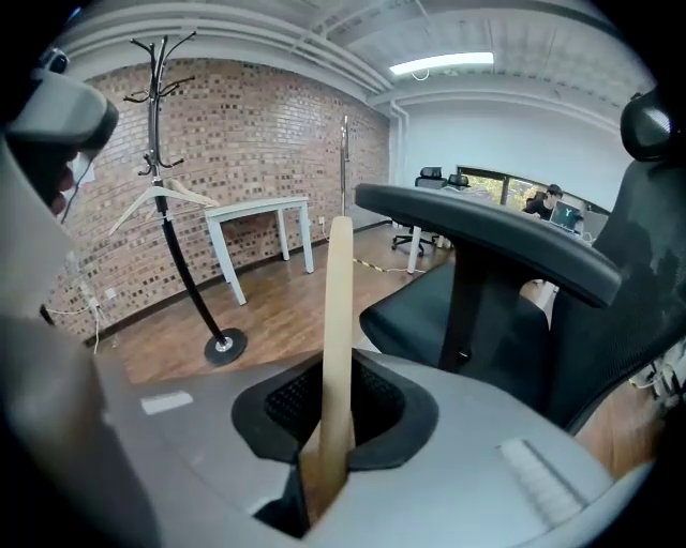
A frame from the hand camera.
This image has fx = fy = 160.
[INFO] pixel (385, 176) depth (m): 3.1
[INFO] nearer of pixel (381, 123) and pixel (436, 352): pixel (436, 352)
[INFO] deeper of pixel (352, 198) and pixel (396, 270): pixel (352, 198)
